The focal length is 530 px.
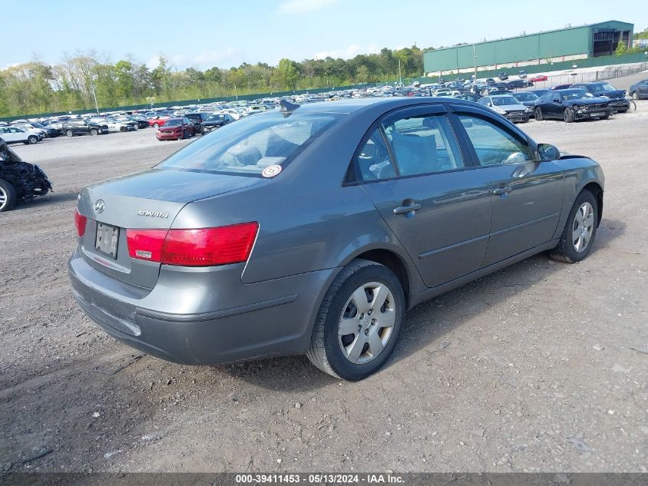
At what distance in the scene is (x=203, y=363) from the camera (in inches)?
112

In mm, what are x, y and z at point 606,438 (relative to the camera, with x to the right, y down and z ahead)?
(1455, 1003, 2731)

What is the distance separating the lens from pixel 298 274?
291cm

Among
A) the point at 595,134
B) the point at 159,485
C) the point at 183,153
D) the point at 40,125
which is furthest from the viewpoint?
the point at 40,125

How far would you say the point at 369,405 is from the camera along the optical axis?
3115mm

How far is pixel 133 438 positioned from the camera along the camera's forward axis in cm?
291

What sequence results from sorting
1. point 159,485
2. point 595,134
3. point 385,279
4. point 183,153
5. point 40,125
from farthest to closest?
point 40,125 → point 595,134 → point 183,153 → point 385,279 → point 159,485

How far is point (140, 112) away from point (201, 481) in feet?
258

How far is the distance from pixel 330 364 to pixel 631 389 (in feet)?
5.84

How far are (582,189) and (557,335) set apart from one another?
80.2 inches

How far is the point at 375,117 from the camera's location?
11.8 feet

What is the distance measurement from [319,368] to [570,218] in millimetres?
3202

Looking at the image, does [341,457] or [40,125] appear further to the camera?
[40,125]

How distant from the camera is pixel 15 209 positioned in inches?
431

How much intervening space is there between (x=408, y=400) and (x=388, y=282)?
73cm

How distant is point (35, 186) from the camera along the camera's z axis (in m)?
11.3

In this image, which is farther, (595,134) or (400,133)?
(595,134)

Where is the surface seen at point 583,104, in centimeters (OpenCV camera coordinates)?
(1147, -612, 2352)

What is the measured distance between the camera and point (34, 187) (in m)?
11.2

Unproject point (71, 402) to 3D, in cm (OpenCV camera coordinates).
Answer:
(-156, 98, 327)

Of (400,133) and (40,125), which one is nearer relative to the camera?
(400,133)

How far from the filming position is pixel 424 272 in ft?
12.2

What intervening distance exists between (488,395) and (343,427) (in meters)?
0.90
